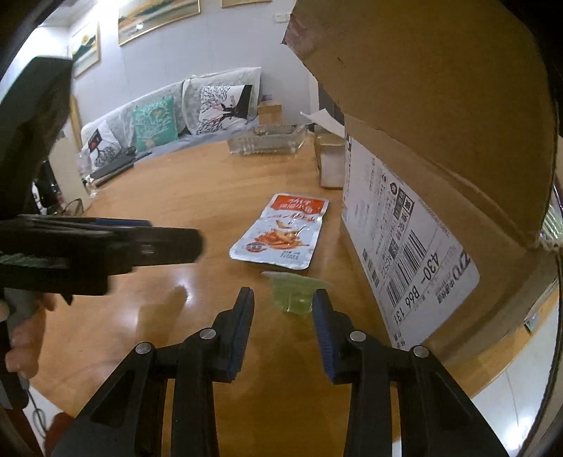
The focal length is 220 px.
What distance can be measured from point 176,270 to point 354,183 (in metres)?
0.16

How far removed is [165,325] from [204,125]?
1523mm

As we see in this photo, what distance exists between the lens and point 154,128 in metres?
1.23

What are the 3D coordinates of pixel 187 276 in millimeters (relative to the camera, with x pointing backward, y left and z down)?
(-173, 79, 32)

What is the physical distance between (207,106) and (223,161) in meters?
1.22

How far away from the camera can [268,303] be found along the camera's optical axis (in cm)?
14.7

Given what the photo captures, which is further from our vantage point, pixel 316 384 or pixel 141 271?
pixel 141 271

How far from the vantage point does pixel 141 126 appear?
3.983 feet

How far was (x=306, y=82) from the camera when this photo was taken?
137.8cm

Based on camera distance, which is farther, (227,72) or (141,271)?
(227,72)

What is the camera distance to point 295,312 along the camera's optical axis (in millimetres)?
139

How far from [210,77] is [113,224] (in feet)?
5.38

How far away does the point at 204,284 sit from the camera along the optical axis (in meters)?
0.16

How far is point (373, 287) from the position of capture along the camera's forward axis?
0.404 ft

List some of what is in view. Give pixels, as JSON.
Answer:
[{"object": "brown cardboard box", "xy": [440, 147]}]

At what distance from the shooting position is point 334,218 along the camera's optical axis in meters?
0.22

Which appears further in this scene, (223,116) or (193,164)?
(223,116)

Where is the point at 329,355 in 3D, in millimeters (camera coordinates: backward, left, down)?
(-71, -19, 44)
